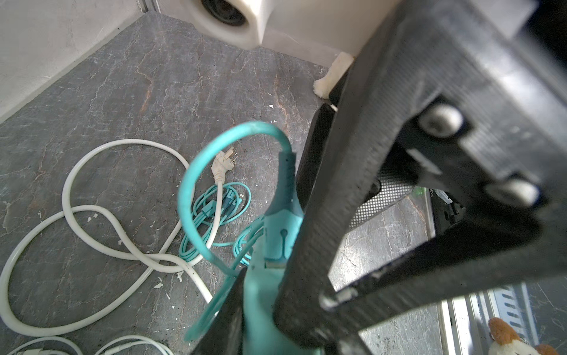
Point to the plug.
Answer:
[278,240]

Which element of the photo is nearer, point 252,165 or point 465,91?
point 465,91

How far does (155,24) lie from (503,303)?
33.31 inches

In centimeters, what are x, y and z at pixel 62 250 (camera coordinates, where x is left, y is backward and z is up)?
(27.1, -24.3, -9.5)

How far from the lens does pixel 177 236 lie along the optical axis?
0.272m

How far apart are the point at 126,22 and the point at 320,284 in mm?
688

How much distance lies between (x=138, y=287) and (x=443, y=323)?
402mm

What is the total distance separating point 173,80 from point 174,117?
0.314ft

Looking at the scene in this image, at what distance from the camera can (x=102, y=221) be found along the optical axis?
0.265 metres

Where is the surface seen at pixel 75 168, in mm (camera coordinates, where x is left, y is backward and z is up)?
(291, -277, 0)

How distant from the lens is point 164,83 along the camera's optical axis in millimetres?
398

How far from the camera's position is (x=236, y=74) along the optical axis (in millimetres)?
445

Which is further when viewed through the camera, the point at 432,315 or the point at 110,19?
the point at 110,19

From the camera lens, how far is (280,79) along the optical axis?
46.1 cm

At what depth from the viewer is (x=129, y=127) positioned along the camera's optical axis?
339 millimetres

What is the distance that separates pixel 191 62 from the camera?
44.1 centimetres

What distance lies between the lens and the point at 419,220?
0.341m
